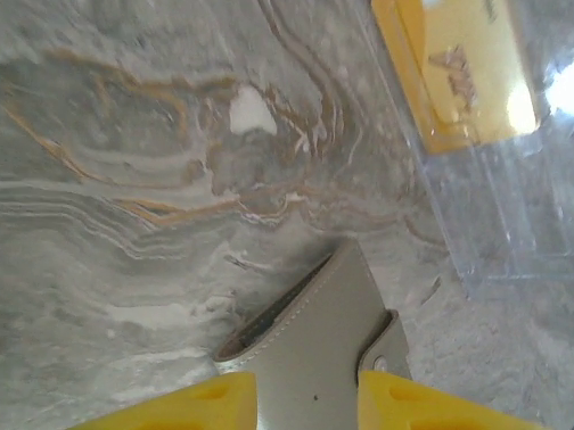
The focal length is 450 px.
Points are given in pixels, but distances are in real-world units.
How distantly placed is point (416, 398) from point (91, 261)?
3.83 inches

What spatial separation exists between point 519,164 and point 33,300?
0.785 ft

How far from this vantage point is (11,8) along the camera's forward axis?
0.385 feet

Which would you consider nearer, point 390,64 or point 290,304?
point 290,304

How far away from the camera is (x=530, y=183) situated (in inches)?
9.84

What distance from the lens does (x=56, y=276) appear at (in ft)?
0.40

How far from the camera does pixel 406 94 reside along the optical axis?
0.23 meters

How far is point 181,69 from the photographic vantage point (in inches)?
5.86

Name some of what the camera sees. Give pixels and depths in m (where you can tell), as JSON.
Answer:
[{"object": "clear plastic tray", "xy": [546, 198]}, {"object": "yellow credit cards", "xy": [457, 56], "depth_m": 0.206}, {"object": "card holder", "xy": [318, 370], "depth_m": 0.171}]

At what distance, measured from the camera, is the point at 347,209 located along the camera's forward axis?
0.20 metres

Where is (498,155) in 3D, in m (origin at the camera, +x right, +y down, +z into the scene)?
(0.115, -0.033, 0.240)

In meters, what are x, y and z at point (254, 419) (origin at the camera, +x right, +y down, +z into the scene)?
(-0.007, 0.041, 0.089)

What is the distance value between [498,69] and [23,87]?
0.19 meters

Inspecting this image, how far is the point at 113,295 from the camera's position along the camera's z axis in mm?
133

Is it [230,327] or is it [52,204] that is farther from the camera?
[230,327]

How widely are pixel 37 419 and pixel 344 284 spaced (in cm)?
11.4

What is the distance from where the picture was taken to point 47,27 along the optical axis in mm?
123

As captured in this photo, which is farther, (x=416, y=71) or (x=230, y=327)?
(x=416, y=71)
